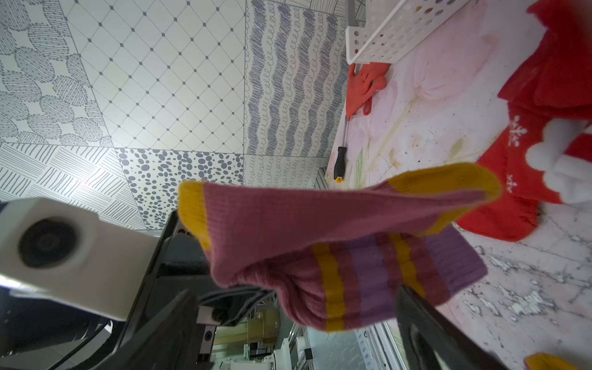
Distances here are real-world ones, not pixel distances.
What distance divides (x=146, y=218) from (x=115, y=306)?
2.357 feet

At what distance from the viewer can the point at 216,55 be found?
0.470 m

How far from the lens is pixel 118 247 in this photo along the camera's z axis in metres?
0.124

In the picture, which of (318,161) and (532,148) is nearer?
(532,148)

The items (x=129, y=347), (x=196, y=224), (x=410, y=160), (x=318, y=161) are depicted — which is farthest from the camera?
(x=318, y=161)

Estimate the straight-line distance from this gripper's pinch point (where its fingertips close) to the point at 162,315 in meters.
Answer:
0.052

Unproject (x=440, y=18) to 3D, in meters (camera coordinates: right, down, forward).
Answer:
(0.182, -0.186, 0.254)

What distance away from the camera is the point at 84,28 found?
1.329 feet

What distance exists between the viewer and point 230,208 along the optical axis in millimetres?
82

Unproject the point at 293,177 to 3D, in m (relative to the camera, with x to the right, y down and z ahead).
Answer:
(0.002, -0.010, 0.714)

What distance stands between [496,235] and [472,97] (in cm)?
13.9

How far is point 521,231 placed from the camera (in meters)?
0.184

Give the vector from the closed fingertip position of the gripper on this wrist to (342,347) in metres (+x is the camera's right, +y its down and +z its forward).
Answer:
(0.123, 0.336, 0.421)

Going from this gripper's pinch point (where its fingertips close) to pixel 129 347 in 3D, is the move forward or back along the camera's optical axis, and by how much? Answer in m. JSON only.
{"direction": "back", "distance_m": 0.032}

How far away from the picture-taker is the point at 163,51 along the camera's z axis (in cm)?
44.9

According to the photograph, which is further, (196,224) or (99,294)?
(99,294)

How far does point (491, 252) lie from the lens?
211mm

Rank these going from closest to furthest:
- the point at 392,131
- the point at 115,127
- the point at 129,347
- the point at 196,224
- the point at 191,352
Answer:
the point at 129,347, the point at 196,224, the point at 191,352, the point at 392,131, the point at 115,127

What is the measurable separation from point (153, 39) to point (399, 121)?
20.20 inches

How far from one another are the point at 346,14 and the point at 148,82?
1.467 feet

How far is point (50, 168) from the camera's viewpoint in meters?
0.554

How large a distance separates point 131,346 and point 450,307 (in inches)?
12.70

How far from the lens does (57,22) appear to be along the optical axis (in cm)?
39.3

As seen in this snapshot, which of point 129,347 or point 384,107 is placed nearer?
point 129,347

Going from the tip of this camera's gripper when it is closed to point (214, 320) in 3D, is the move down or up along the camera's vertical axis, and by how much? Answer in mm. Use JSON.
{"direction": "down", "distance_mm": 37}

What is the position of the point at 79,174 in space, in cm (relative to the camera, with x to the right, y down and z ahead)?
(-59.7, -1.7, 57.7)

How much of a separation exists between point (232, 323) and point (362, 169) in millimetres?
380
